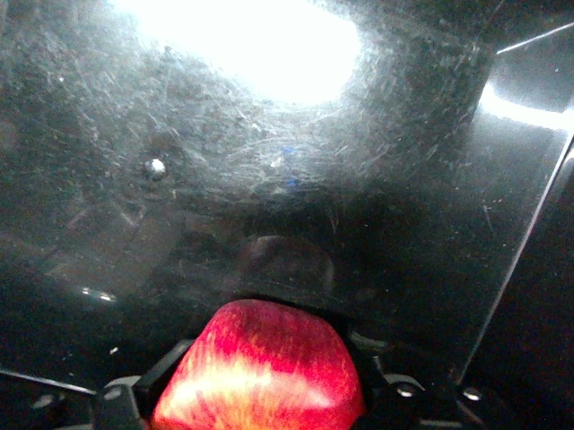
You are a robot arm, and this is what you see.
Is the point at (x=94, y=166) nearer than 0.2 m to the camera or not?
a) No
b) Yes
b
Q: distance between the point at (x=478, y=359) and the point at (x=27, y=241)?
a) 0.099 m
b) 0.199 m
b
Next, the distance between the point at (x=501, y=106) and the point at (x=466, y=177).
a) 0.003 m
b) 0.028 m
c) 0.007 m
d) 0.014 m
b
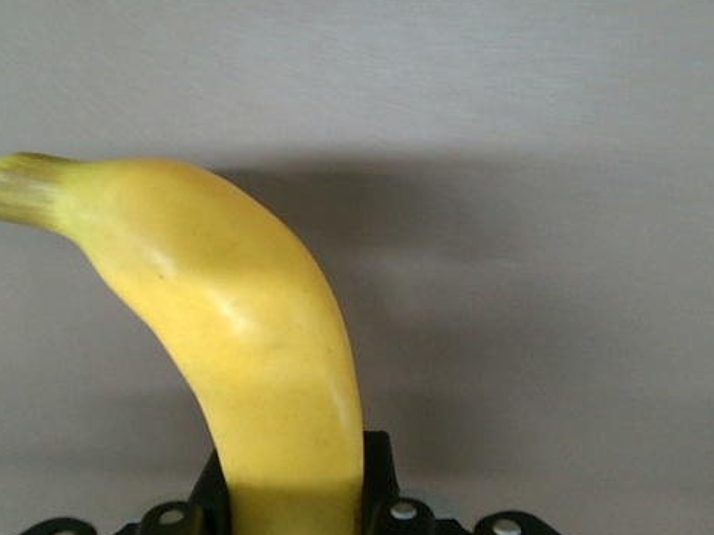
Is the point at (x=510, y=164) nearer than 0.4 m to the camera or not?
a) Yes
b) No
a
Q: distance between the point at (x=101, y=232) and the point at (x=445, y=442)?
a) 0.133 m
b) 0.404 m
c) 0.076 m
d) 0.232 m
a
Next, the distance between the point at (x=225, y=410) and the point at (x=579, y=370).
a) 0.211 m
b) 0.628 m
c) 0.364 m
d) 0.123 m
d
